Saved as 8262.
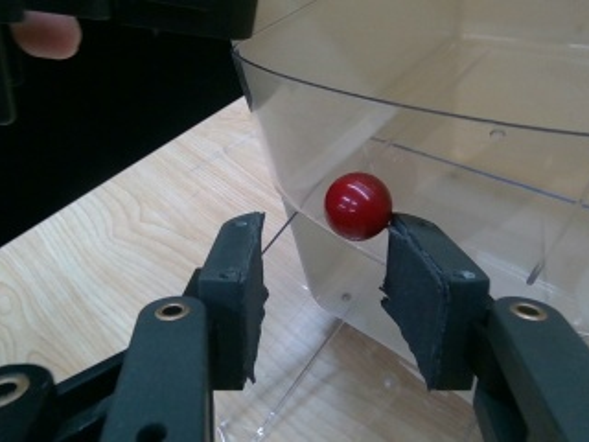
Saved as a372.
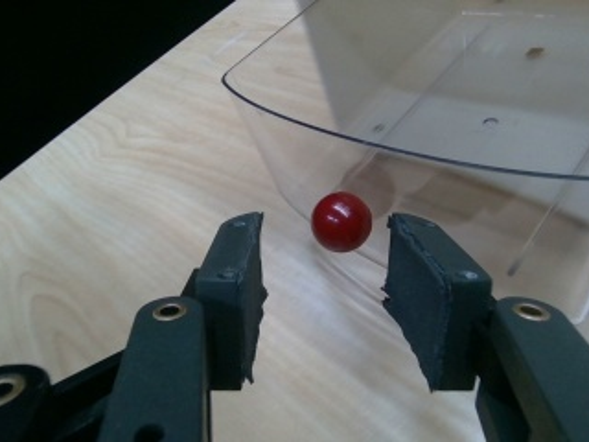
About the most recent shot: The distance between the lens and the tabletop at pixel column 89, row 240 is 9.6 in.
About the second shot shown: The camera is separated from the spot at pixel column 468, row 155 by 7.7 in.
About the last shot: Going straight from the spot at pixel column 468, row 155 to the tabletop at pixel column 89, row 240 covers 8.7 in.
